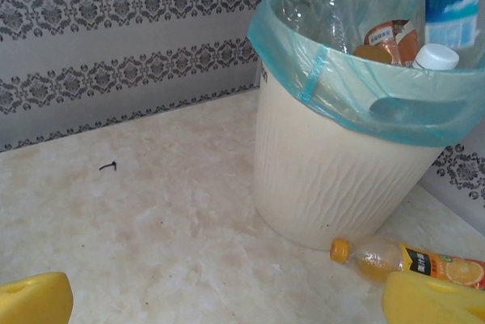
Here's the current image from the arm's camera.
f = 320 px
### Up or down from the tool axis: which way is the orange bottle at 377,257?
down

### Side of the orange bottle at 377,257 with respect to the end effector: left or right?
right

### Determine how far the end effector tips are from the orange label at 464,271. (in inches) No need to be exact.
17

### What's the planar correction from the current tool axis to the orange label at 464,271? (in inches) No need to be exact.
right 12 / down 9

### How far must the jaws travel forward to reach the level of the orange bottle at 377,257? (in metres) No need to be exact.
0.26

